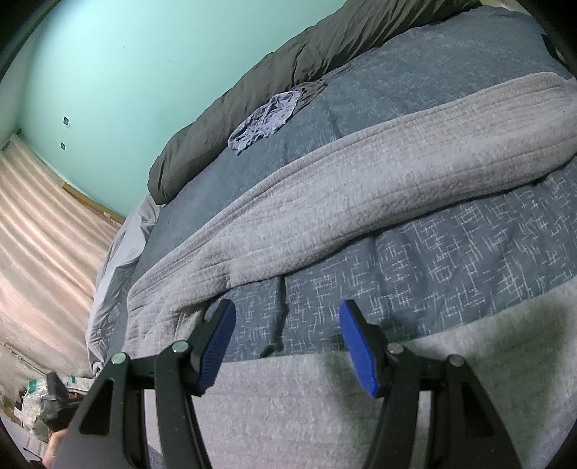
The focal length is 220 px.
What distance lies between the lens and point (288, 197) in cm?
27.1

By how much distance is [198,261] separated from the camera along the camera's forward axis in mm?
289

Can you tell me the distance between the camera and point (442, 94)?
7.25 inches

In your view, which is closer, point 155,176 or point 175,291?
point 175,291

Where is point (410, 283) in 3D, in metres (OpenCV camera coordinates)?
(0.090, 0.027, 0.139)

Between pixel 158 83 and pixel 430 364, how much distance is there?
1391 millimetres

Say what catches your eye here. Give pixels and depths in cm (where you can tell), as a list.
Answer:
- dark grey rolled duvet [273,72]: 60.2 cm
- mint wall [126,54]
- small crumpled blue-grey cloth [267,119]: 60.1 cm

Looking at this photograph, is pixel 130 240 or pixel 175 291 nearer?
pixel 175 291

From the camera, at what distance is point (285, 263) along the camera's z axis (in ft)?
0.70

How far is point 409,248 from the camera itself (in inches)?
5.91

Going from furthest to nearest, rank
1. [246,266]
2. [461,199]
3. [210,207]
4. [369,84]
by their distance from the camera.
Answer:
[210,207] → [369,84] → [246,266] → [461,199]

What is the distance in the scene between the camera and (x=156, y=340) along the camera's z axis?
26.4 centimetres

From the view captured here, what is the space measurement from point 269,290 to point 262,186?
0.16 m

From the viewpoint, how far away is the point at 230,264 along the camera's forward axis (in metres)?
0.27

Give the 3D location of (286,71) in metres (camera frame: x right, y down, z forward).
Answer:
(0.001, -0.588, 0.573)

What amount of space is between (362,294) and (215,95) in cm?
115.1

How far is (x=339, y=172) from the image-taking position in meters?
0.23

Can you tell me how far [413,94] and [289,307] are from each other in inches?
13.22
